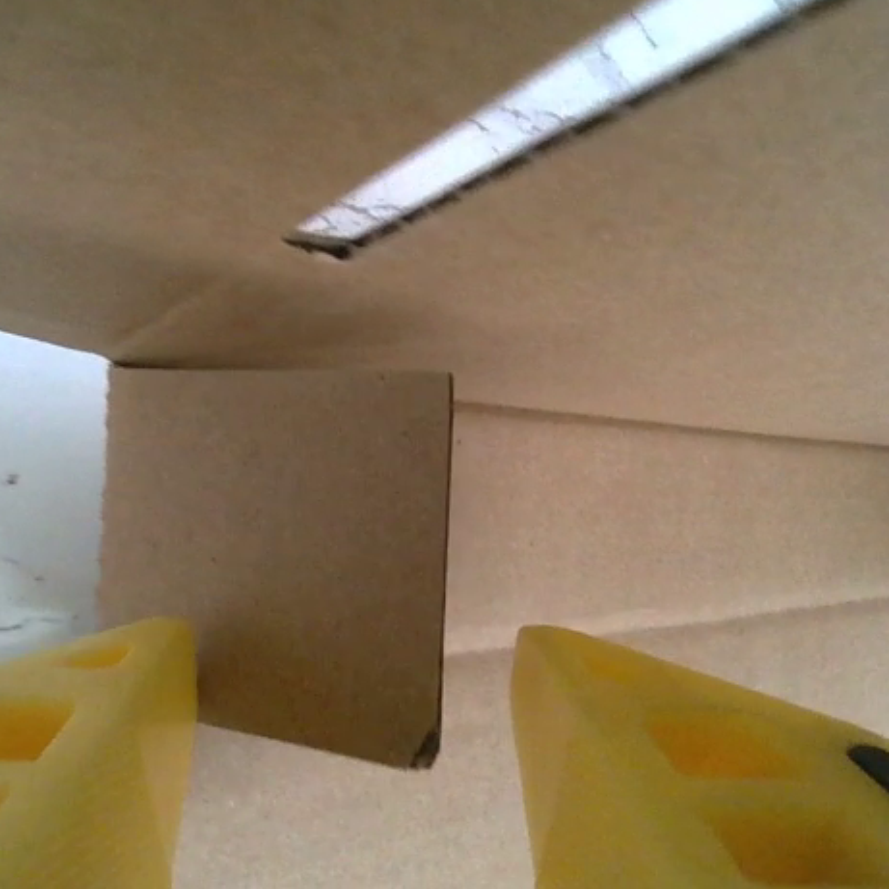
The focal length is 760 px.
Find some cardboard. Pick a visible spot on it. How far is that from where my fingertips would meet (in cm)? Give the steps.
Where the fingertips would meet: pixel (357, 662), depth ≈ 9.5 cm
Cardboard: pixel (278, 498), depth ≈ 9.2 cm
Forward = object depth - fingertip depth = 9.2 - 9.5 = -0.3 cm
Right of the fingertips ≈ -1.0 cm
Down from the fingertips ≈ -2.1 cm
Total distance = √(forward² + right² + down²) = √((-0.3)² + (-1.0)² + (-2.1)²) = 2.3 cm
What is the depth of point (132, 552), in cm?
10.5
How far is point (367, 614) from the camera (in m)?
0.085
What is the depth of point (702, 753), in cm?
7.2
